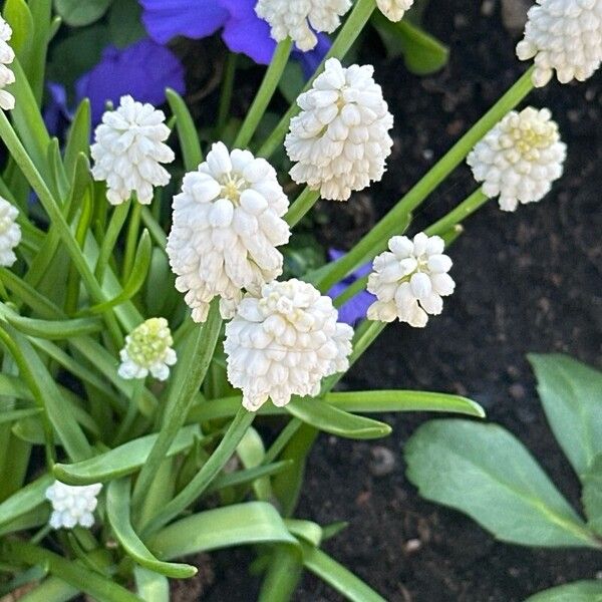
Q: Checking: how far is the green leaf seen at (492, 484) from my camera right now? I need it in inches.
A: 16.8 inches
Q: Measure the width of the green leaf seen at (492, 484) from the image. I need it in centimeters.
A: 2.4 centimeters
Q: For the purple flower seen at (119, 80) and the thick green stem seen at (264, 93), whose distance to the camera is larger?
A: the purple flower
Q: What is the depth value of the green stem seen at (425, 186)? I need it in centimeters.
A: 34.3 centimeters
